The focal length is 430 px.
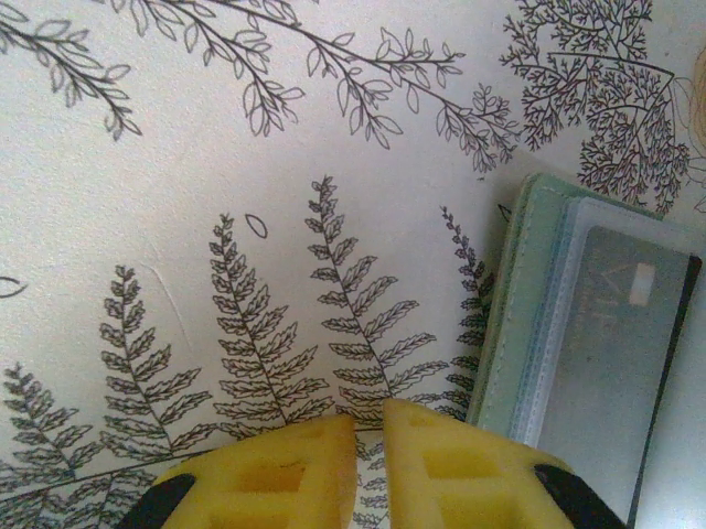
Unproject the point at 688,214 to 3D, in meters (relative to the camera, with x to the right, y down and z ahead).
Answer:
(0.105, -0.016, 0.135)

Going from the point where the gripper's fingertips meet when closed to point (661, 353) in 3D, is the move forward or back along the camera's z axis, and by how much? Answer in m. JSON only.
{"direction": "forward", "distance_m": 0.026}

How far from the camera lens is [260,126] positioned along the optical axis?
75mm

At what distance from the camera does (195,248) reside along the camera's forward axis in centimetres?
7.3

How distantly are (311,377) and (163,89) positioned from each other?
5.8 centimetres

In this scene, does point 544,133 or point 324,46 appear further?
point 544,133

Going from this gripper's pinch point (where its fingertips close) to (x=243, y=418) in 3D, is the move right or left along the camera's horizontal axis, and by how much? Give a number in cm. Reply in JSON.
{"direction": "left", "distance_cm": 2.3}

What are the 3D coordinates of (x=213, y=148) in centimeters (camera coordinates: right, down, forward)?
(-2.4, -2.0, 7.2)

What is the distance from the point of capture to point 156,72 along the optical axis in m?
0.067

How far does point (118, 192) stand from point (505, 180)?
0.080 metres

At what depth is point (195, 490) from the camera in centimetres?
6.0

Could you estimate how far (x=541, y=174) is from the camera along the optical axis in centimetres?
9.6

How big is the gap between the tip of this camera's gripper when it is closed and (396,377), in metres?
0.012

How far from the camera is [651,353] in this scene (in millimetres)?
118

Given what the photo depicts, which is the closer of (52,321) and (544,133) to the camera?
(52,321)

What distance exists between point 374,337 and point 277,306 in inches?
0.89

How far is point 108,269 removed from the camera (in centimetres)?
6.8

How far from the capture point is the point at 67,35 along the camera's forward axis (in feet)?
0.202

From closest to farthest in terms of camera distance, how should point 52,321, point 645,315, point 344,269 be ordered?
1. point 52,321
2. point 344,269
3. point 645,315

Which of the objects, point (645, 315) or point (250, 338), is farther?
point (645, 315)

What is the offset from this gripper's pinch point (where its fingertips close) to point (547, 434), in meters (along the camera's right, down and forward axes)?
(0.045, 0.007, 0.011)

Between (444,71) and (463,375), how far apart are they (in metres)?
0.069

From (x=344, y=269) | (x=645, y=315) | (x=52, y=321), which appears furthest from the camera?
(x=645, y=315)

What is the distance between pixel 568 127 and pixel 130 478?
121 millimetres

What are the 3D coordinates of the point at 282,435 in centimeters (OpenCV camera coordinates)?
(-1.3, 3.0, 7.6)

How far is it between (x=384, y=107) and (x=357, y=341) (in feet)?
0.155

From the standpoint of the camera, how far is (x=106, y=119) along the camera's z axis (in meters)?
0.065
